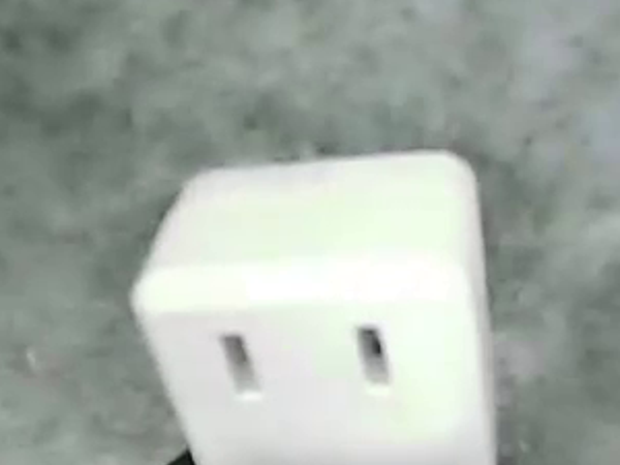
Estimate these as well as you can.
- Along the viewing direction, how far away is the held socket at pixel 319,333? Report lengths in inches. Use a full sentence.
- The estimated depth of the held socket at pixel 319,333 from the camera is 3.6 inches.
- 5 inches — is the spot at pixel 298,282 closer than that to the camera? Reply YES or NO.
- YES.
- How long would a straight line from the spot at pixel 364,251 to the held socket at pixel 319,333 be? Report lengths in inches. Use a full sentence.
- The direct distance between the spot at pixel 364,251 and the held socket at pixel 319,333 works out to 0.4 inches.
- What's the distance to the spot at pixel 257,284 from the camera position? Report lengths in inches. Use a full sentence.
- The picture puts the spot at pixel 257,284 at a depth of 3.6 inches.
- distance from camera to the spot at pixel 364,251? Report lengths in inches. Use a full sentence.
- From the lens, the spot at pixel 364,251 is about 3.6 inches away.
- I'm checking: the spot at pixel 360,306 further than 1.8 inches from the camera? Reply YES or NO.
- YES.
- How far apart, point to point, are the spot at pixel 360,306 and the spot at pixel 232,366? Report lengths in inches. Use a full sentence.
- The Euclidean distance from the spot at pixel 360,306 to the spot at pixel 232,366 measures 0.6 inches.
